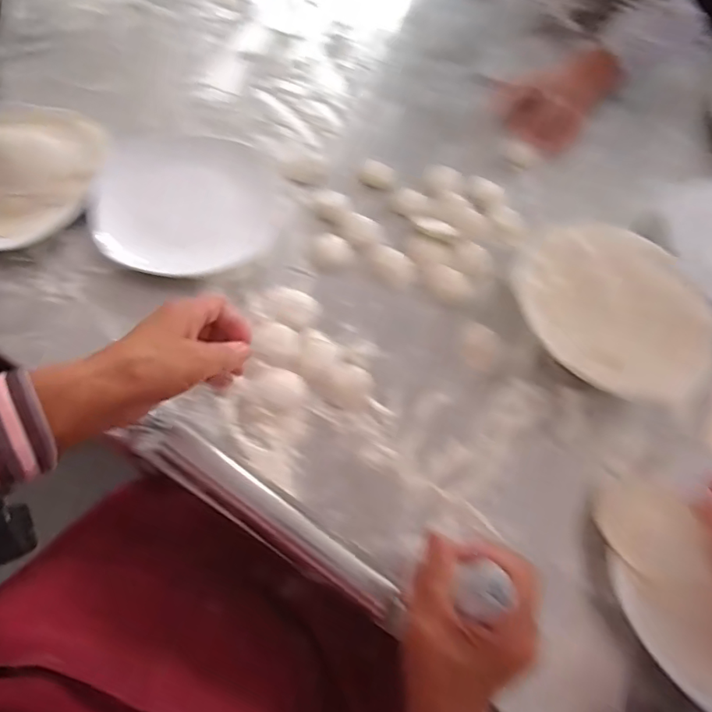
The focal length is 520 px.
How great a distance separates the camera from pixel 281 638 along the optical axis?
0.449 m

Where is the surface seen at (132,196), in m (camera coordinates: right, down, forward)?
(-0.231, -0.165, 0.495)

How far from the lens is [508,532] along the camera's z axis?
462 mm

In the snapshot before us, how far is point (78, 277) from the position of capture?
18.15 inches

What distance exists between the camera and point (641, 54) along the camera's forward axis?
2.206ft

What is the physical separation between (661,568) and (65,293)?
54.4 centimetres

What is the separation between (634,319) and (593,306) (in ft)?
0.118

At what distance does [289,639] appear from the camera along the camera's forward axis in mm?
455

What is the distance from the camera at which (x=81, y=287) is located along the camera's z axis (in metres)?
0.460

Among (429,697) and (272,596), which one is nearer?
(429,697)

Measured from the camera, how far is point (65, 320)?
44.9cm

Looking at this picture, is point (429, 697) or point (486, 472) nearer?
point (429, 697)

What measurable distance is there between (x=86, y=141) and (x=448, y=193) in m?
0.394

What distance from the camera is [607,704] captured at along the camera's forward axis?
0.433 m

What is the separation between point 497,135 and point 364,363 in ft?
1.110

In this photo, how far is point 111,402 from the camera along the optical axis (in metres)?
0.306

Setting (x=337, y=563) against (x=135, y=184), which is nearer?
(x=337, y=563)

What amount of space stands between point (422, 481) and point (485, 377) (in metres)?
0.117

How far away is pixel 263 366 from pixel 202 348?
0.125 m

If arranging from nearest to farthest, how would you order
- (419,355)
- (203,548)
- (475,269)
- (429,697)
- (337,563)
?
1. (429,697)
2. (337,563)
3. (203,548)
4. (419,355)
5. (475,269)

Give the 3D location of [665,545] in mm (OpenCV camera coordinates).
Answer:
(227, 140, 457)

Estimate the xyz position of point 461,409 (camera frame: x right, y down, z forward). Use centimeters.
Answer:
(8.7, 4.4, 49.1)

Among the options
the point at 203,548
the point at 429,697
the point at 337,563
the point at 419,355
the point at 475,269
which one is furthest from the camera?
the point at 475,269
